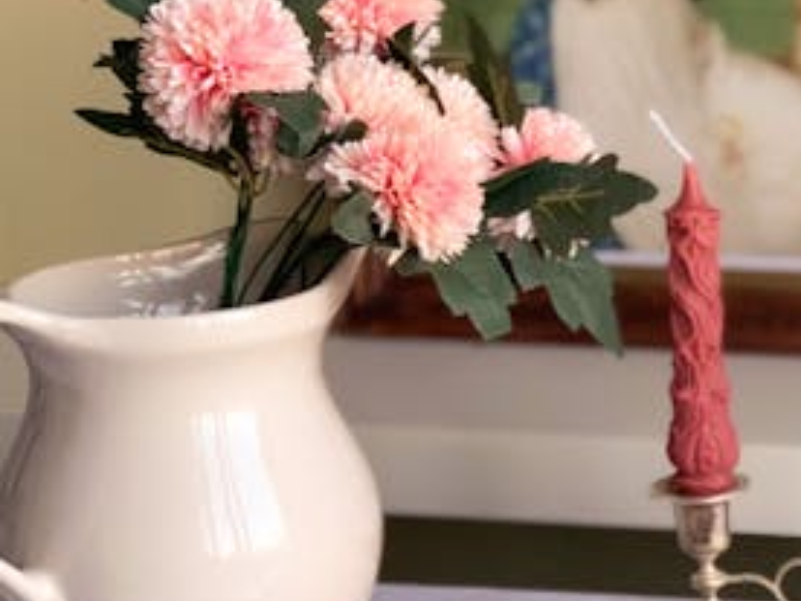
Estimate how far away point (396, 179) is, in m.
1.142
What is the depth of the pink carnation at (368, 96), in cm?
115.3
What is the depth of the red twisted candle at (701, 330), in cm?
134.9
